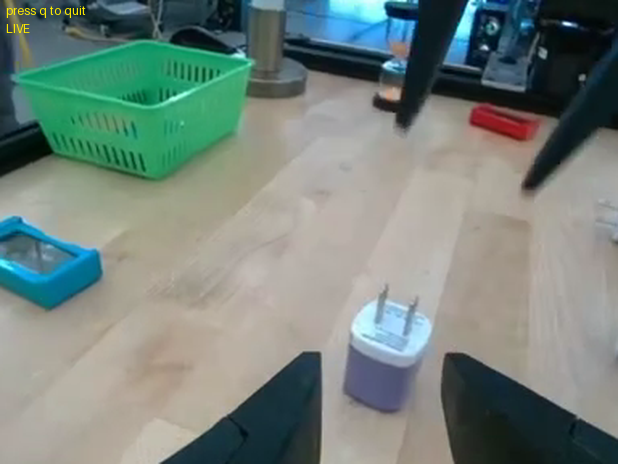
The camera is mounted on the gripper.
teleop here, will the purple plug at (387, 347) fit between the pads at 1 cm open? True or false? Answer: False
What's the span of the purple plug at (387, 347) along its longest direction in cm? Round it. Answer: 4
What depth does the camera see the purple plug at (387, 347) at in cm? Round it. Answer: 20
